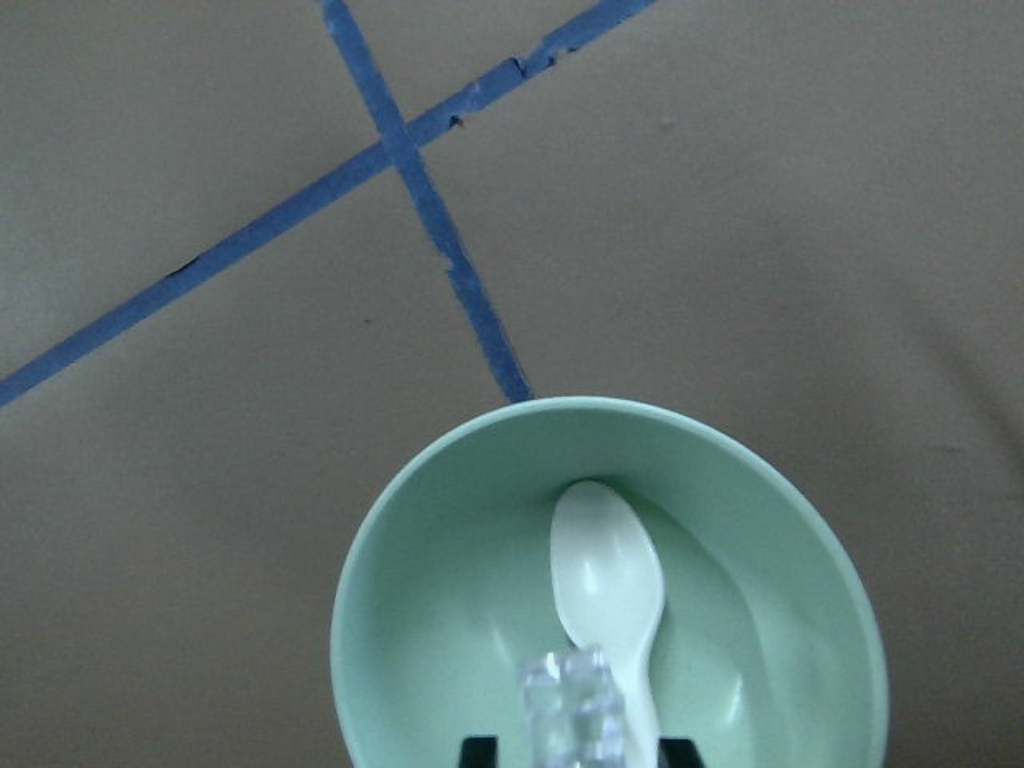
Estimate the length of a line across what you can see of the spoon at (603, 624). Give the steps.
Physical size: about 2.8 cm
Opposite edges: (562, 624), (658, 624)
Size in the image = 658 - 562 = 96 px
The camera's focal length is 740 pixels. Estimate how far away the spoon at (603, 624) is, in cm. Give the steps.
Depth = focal length * physical size / size in the image = 740 * 2.8 / 96 = 21.6 cm
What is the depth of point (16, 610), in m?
0.297
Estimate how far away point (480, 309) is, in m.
0.245
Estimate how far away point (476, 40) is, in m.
0.245
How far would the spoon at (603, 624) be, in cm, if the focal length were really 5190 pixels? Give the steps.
Depth = focal length * physical size / size in the image = 5190 * 2.8 / 96 = 151.4 cm
